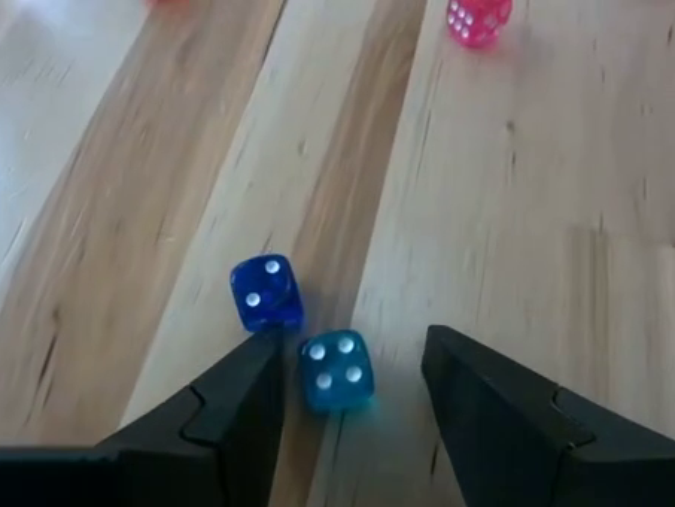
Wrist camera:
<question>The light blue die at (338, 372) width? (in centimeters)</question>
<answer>1.4 cm.</answer>
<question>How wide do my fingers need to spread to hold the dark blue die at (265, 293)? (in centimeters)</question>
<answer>1.3 cm.</answer>
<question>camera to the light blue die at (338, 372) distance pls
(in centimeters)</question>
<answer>9.1 cm.</answer>
